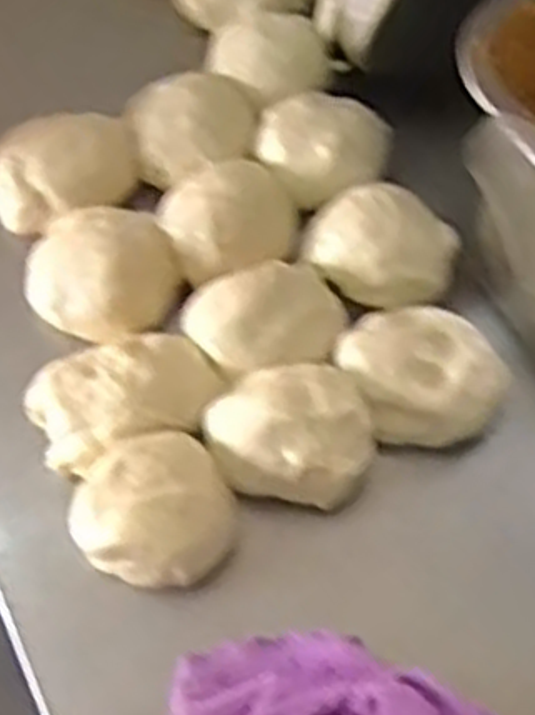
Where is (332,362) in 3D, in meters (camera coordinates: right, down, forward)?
(0.031, 0.003, 0.548)

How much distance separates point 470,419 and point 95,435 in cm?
17.6

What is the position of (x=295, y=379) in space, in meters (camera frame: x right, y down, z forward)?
(0.013, 0.010, 0.527)

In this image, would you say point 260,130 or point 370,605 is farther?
point 260,130

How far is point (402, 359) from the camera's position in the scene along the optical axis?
53.4 centimetres

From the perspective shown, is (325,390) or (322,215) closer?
(325,390)

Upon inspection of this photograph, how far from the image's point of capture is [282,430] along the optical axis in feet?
1.69

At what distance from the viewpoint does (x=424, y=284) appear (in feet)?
1.88

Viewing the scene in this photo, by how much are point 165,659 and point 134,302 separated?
0.18m

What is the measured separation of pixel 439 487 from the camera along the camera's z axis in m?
0.55

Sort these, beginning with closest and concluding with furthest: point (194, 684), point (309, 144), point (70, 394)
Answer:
point (194, 684) < point (70, 394) < point (309, 144)

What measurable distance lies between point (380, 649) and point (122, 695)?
11.7 centimetres

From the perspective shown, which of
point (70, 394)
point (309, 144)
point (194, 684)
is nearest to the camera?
point (194, 684)

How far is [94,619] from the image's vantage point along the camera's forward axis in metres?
0.51

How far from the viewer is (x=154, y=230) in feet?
1.93

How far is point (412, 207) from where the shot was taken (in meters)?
0.57

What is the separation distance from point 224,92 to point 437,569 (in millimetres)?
287

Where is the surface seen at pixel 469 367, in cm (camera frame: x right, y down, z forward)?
(9.6, 0.5, 54.0)

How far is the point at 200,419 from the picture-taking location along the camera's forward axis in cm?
53.4

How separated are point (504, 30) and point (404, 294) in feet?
0.46

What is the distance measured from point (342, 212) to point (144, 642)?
0.24 m

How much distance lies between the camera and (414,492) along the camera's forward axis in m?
0.55

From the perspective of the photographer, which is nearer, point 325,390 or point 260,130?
point 325,390
